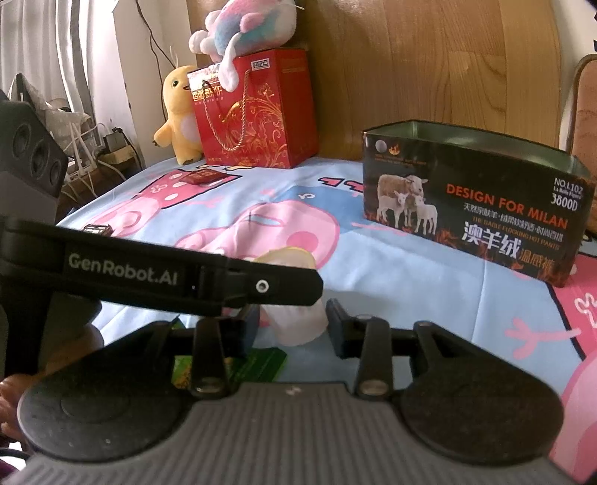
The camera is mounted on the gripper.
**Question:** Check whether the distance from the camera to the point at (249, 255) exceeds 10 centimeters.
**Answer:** yes

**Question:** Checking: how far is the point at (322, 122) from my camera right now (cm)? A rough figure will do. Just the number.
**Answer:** 48

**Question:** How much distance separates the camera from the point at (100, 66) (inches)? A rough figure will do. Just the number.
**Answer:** 24

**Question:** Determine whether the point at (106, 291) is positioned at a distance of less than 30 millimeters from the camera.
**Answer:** no

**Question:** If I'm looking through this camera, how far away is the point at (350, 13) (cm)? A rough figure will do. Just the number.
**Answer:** 33

